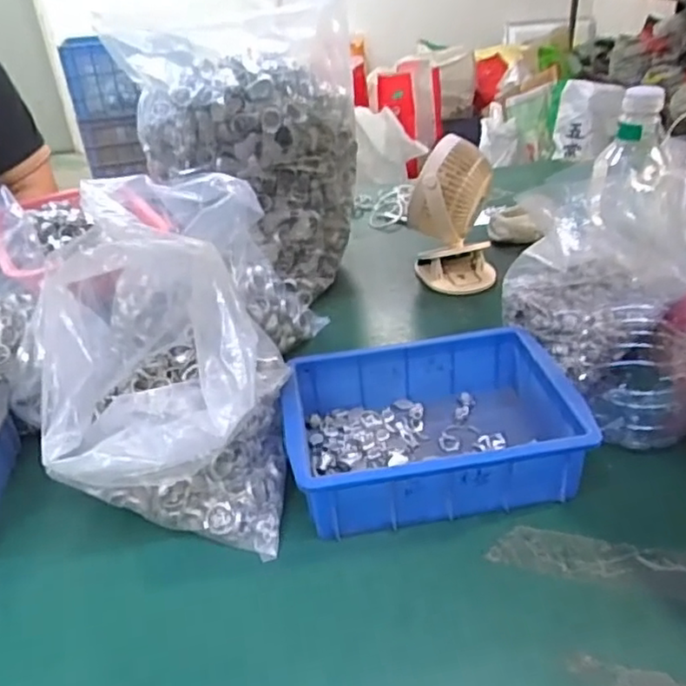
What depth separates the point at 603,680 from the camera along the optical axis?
40.1cm

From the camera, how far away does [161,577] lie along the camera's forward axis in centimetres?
48.7

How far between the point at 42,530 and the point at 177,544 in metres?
0.130

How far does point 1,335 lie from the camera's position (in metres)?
0.619

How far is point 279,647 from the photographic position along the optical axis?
437 millimetres

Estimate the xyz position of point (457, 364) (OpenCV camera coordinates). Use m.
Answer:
(0.114, 0.021, 0.632)

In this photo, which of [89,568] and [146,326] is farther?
[146,326]

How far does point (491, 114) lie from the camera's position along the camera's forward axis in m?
2.361

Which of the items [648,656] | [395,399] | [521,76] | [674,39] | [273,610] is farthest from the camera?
[521,76]

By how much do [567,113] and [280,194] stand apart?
1.620 metres

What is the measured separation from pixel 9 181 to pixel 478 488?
96.7 cm

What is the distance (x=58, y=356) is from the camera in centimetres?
51.2

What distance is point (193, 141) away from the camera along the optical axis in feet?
2.557

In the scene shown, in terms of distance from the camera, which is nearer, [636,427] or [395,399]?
[636,427]

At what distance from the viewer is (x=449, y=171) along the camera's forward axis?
32.20 inches

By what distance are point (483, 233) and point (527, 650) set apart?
66.2 cm

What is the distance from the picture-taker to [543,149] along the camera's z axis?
7.306 feet

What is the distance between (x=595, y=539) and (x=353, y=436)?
22.5cm

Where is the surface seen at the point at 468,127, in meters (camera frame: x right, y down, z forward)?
(0.490, -0.842, 2.472)

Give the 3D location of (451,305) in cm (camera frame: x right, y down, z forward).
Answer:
(14.3, -5.0, 83.8)

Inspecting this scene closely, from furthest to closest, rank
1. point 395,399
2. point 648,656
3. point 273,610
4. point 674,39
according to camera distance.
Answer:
point 674,39 > point 395,399 > point 273,610 > point 648,656

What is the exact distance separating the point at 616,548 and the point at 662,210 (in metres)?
0.359

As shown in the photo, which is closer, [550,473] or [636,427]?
[550,473]
